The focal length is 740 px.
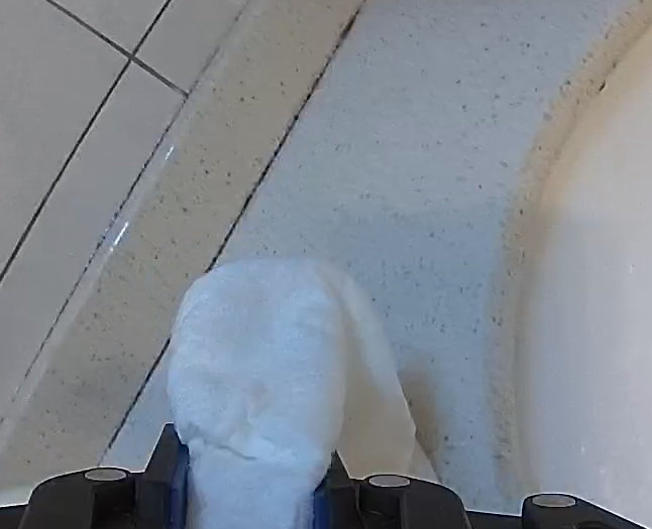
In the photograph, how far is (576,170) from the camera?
9.41 inches

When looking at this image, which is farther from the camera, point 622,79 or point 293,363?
point 622,79

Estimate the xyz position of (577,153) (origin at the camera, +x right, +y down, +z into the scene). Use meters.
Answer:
(0.084, -0.036, 0.240)

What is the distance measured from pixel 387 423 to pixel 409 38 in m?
0.222

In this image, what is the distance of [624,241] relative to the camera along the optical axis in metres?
0.239

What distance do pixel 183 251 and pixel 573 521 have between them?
0.883ft

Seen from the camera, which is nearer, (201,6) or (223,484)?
(223,484)

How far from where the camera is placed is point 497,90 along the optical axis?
262mm

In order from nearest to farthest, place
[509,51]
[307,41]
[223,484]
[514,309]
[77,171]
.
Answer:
1. [223,484]
2. [514,309]
3. [509,51]
4. [77,171]
5. [307,41]

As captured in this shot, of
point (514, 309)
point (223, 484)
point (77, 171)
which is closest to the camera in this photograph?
point (223, 484)

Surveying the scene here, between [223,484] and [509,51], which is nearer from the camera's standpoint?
[223,484]

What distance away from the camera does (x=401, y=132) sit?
0.290m

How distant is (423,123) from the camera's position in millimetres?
283

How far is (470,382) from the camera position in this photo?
20.7 cm

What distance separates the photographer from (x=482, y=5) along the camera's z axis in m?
0.292

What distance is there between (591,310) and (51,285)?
22.3cm

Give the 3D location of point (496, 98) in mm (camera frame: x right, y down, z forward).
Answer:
(61, -59, 260)

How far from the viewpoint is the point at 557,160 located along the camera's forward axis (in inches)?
9.35

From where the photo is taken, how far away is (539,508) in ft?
0.290

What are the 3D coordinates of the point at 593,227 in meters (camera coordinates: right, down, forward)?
(0.088, -0.012, 0.237)

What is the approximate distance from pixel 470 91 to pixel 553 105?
0.135 feet

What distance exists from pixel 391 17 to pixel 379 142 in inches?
3.15
